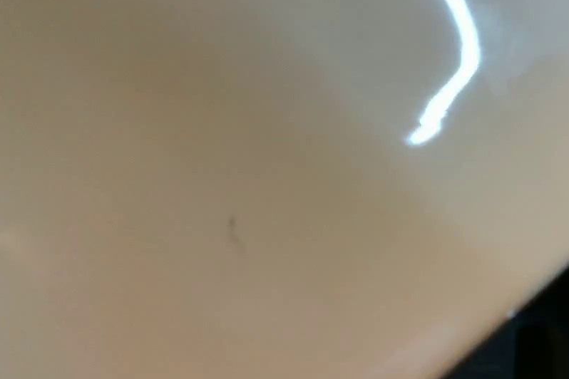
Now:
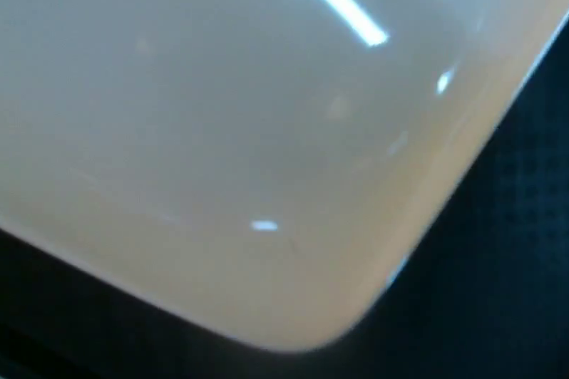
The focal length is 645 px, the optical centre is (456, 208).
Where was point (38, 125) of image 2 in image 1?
out of view
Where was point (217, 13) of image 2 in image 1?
out of view
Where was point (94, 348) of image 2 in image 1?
out of view
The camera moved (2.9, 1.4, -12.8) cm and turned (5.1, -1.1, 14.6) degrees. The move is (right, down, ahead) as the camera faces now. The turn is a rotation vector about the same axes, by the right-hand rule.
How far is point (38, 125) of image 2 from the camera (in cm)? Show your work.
Same point in image 1: out of view, so can't triangulate
Depth ≈ 19.3 cm
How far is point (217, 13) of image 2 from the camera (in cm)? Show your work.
Same point in image 1: out of view, so can't triangulate
Depth ≈ 20.3 cm
